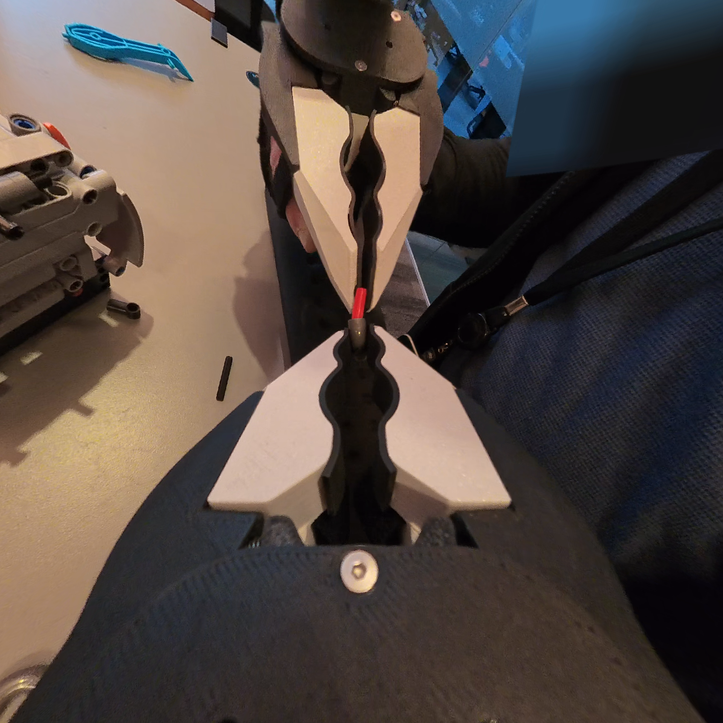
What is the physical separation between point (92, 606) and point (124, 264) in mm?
174

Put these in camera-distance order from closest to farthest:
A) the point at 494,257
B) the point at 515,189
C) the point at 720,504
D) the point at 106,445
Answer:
the point at 720,504 → the point at 106,445 → the point at 494,257 → the point at 515,189

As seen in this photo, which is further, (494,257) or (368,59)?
(494,257)

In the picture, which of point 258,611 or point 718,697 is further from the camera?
point 718,697

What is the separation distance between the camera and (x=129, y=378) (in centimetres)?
17.6

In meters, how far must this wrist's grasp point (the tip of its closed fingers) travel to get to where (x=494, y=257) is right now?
0.162

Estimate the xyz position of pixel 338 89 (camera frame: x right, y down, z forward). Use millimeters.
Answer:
(-11, -132, 147)

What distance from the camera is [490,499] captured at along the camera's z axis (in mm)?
64

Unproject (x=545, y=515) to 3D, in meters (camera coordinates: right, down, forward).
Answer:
(0.037, 0.031, 0.061)

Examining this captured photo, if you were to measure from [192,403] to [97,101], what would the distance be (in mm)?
262

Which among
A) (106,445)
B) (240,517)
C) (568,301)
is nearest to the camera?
(240,517)

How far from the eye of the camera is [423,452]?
7.4 centimetres

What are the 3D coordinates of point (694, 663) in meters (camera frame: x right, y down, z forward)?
(0.150, 0.136, 0.137)

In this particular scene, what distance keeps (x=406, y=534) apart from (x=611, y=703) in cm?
18.7

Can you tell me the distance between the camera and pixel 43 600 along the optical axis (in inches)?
4.96

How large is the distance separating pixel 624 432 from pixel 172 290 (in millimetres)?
285

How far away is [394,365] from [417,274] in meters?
2.275

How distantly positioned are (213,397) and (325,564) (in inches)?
6.77

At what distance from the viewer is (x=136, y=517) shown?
61mm

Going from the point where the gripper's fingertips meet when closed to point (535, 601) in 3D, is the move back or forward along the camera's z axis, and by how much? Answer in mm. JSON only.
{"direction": "back", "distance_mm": 106}

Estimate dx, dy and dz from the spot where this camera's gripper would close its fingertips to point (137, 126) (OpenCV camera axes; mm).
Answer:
(-188, -181, 102)

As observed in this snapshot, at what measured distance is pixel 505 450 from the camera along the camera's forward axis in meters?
0.074

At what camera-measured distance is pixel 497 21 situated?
275.6 centimetres

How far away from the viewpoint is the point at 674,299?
0.494 ft

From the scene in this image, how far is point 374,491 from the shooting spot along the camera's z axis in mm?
209

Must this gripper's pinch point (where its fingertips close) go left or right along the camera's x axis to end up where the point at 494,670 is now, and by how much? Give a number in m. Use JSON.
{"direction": "right", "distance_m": 0.017}

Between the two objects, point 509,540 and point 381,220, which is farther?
point 381,220
